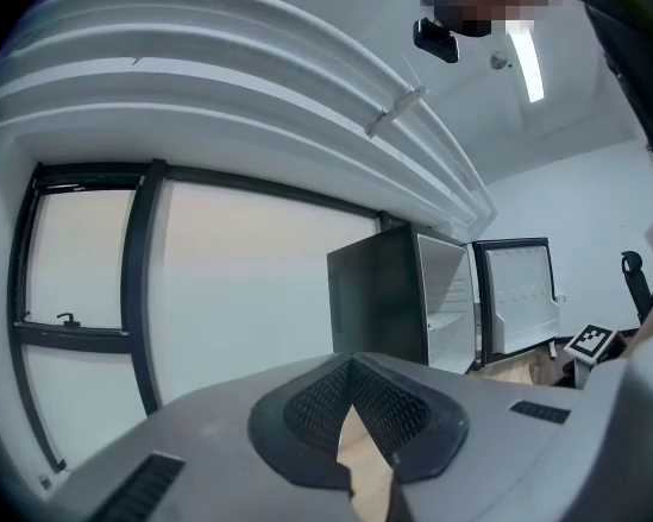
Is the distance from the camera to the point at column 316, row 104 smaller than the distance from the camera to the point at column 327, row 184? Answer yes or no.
Yes
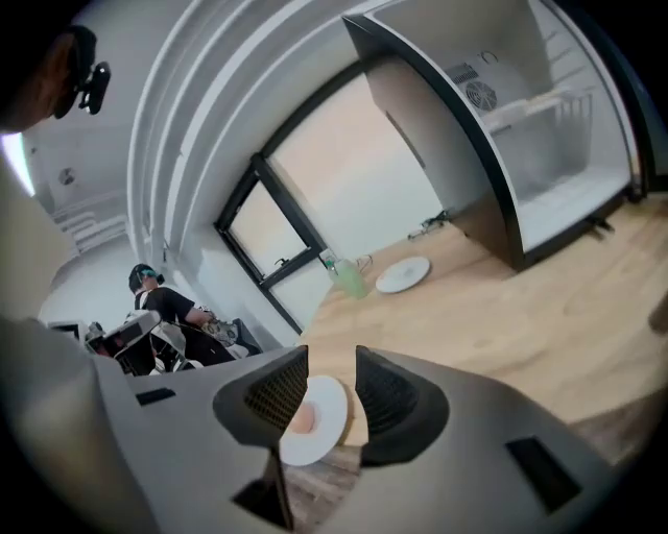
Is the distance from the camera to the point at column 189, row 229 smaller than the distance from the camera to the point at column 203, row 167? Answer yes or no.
No
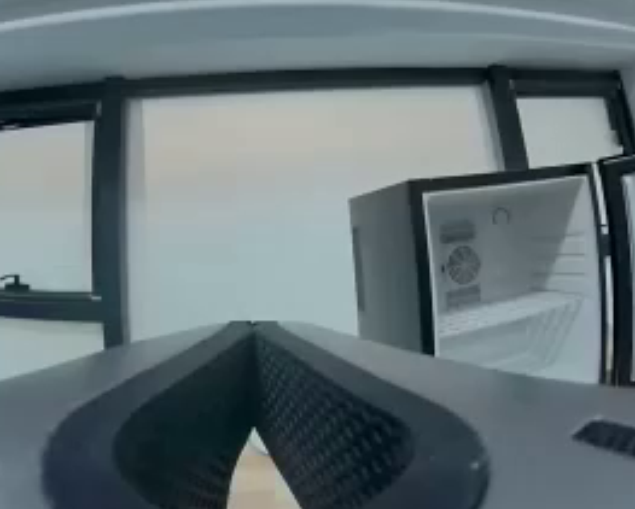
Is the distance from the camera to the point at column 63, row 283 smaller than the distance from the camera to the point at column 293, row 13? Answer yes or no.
No
